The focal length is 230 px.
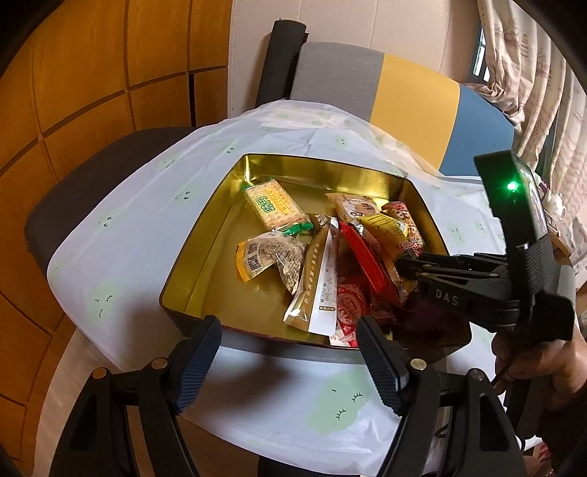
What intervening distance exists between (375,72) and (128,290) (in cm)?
108.1

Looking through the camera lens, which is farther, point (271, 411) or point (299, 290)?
point (299, 290)

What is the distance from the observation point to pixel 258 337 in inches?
5.70

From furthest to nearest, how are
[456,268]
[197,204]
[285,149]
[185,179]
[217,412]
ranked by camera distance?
[285,149] > [185,179] > [197,204] > [456,268] > [217,412]

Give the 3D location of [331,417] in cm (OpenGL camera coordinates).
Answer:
(3.5, -13.3, -15.0)

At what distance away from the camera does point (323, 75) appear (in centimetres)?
74.6

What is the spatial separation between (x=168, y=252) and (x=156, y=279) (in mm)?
40

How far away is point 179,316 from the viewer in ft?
0.488

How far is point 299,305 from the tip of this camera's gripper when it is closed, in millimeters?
63

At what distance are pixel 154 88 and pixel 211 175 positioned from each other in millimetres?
734

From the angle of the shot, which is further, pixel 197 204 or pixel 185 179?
pixel 185 179

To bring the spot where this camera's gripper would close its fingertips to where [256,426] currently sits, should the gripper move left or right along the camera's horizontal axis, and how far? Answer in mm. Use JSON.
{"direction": "left", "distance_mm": 26}

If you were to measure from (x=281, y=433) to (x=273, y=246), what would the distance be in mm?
172

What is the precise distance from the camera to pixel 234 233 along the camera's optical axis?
0.275 m

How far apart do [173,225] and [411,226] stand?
1.047ft

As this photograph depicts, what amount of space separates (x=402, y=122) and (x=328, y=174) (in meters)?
0.744

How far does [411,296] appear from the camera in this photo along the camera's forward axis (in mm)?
183

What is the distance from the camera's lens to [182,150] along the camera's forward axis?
0.429 m

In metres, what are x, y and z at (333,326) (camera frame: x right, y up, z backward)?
(0.038, -0.060, -0.184)

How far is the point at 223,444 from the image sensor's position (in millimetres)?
129

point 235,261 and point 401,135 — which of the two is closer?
point 235,261

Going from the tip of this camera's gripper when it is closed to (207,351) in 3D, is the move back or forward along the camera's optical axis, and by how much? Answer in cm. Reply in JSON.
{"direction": "back", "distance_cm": 4.1}

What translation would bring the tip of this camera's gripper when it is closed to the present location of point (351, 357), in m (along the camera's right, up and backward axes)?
(0.049, -0.044, -0.028)

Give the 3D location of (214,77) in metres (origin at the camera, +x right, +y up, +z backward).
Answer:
(-0.422, 1.017, -0.936)

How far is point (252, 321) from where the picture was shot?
0.204 meters

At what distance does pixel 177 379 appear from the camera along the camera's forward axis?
6.3cm

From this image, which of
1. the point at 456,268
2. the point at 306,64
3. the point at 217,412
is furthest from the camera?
the point at 306,64
